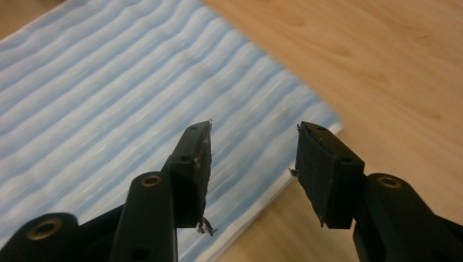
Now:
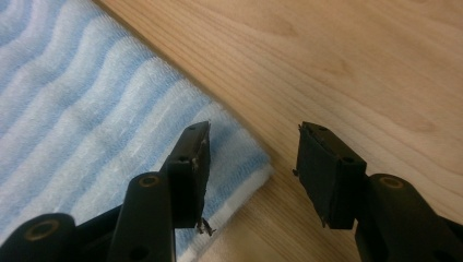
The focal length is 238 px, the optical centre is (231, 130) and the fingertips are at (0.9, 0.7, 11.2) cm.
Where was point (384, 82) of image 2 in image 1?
[408, 87]
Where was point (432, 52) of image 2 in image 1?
[436, 73]
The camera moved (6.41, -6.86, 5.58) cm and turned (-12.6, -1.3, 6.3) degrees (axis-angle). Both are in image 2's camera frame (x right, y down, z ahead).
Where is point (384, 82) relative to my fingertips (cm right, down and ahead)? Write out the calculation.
In image 1: (408, 87)
Lens distortion: small
With the camera's turn undone = (408, 87) rotated by (12.6, 1.3, -6.3) degrees = (422, 6)
Disparity in y = 6 − 82 = -76 px
Pixels from centre = 6 − 130 = -124 px
Depth = (focal length × move down − pixels from centre × move ahead) ÷ disparity = (238 × (-6.86) − (-124) × 5.58) ÷ (-76) = (-1632.68 − (-691.92)) ÷ (-76) = -940.76 ÷ (-76) = 12.4 cm
Right of the camera = (x − centre x) × depth ÷ focal length = (384 − 231) × 12.4 ÷ 238 = 8.0 cm
Down from the camera = (y − centre y) × depth ÷ focal length = (82 − 130) × 12.4 ÷ 238 = -2.5 cm
From the fingertips = (right, down, depth) − fingertips = (8.0, -2.5, 12.4) − (0.9, 0.7, 11.2) = (7.1, -3.2, 1.2) cm
If I closed now, would that point be between the fingertips? no
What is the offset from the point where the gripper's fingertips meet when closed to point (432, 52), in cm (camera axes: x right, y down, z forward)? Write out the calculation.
In image 1: (436, 73)
Lens distortion: small
With the camera's turn undone = (436, 73) rotated by (12.6, 1.3, -6.3) degrees = (455, -14)
Disparity in y = -14 − 52 = -66 px
Pixels from centre = -14 − 130 = -144 px
Depth = (focal length × move down − pixels from centre × move ahead) ÷ disparity = (238 × (-6.86) − (-144) × 5.58) ÷ (-66) = (-1632.68 − (-803.52)) ÷ (-66) = -829.16 ÷ (-66) = 12.6 cm
Right of the camera = (x − centre x) × depth ÷ focal length = (432 − 231) × 12.6 ÷ 238 = 10.6 cm
Down from the camera = (y − centre y) × depth ÷ focal length = (52 − 130) × 12.6 ÷ 238 = -4.1 cm
From the fingertips = (right, down, depth) − fingertips = (10.6, -4.1, 12.6) − (0.9, 0.7, 11.2) = (9.7, -4.8, 1.4) cm
If I closed now, would that point be between the fingertips? no
